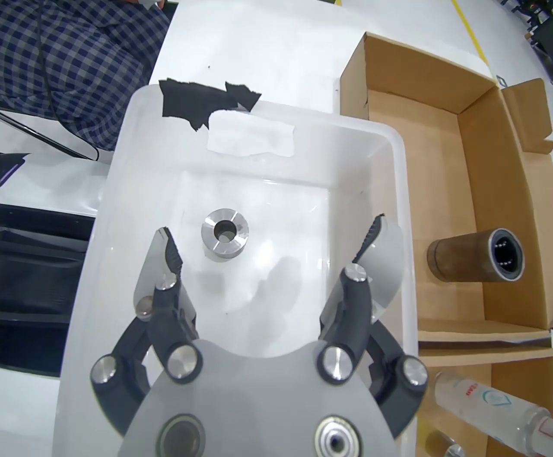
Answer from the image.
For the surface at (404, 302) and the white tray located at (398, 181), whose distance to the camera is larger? white tray located at (398, 181)
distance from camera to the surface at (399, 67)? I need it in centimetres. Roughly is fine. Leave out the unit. 25
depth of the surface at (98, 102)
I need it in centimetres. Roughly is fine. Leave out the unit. 38
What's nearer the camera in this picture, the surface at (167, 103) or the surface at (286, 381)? surface at (286, 381)
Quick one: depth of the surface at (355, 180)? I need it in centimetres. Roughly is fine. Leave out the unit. 20
